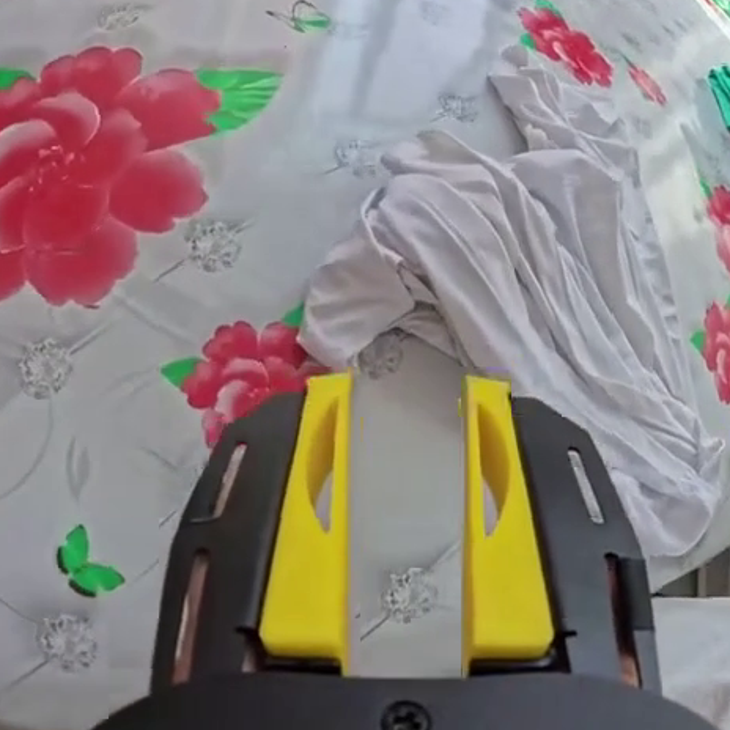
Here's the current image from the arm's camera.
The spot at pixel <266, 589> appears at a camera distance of 68 mm.
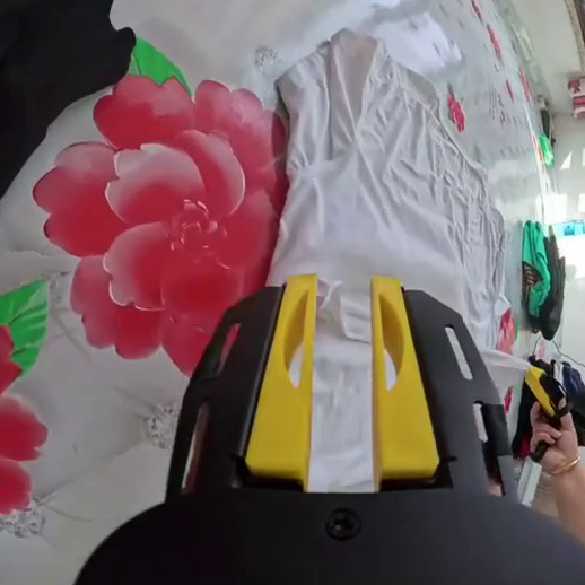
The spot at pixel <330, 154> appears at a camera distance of 221 mm.
